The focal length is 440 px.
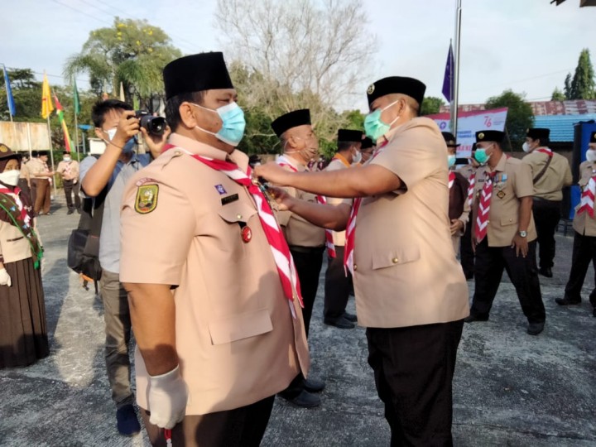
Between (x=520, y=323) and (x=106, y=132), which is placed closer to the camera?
(x=106, y=132)

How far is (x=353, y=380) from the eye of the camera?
3.65 metres

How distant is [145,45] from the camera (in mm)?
28938

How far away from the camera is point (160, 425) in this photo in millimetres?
1459

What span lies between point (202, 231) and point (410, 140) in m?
1.06

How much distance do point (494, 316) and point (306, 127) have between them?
3.13 m

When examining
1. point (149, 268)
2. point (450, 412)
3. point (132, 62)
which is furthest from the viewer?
point (132, 62)

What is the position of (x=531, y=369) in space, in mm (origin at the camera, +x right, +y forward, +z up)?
(2016, 3797, -1264)

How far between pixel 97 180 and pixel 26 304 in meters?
2.10

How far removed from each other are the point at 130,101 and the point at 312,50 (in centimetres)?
1067

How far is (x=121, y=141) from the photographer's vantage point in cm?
260

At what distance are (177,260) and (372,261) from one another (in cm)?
105

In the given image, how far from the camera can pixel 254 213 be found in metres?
1.73

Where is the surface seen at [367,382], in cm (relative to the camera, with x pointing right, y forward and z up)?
(57, 360, -131)

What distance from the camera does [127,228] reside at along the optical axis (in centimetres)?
146

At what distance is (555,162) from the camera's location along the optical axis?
7004 mm

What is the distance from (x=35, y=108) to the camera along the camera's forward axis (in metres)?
39.1

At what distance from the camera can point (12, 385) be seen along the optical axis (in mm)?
3648

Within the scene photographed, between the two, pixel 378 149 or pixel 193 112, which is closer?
pixel 193 112

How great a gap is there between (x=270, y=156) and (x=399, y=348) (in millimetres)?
23803

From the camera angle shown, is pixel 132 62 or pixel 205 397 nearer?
pixel 205 397

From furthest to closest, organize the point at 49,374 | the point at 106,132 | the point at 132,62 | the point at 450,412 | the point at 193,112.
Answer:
1. the point at 132,62
2. the point at 49,374
3. the point at 106,132
4. the point at 450,412
5. the point at 193,112

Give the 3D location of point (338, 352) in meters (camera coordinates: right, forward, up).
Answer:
(0.39, 4.22, -1.24)
